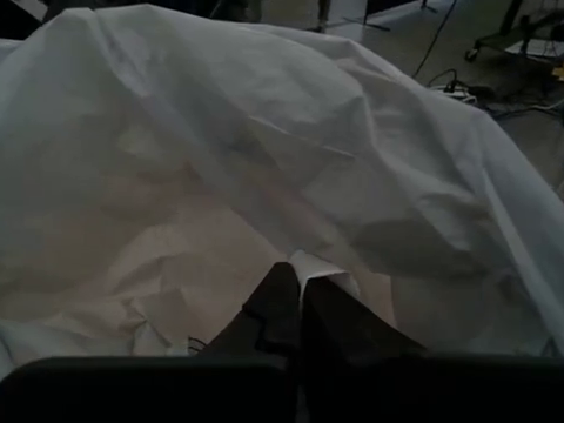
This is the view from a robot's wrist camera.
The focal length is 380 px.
The range offset of the spot at (530, 98) beyond the spot at (14, 93) is 2013 mm.
The scene depth at the spot at (270, 287) is 87 mm.
The scene depth at the spot at (81, 154) is 134 mm.
From the lens, the spot at (19, 122) is about 124 mm away.
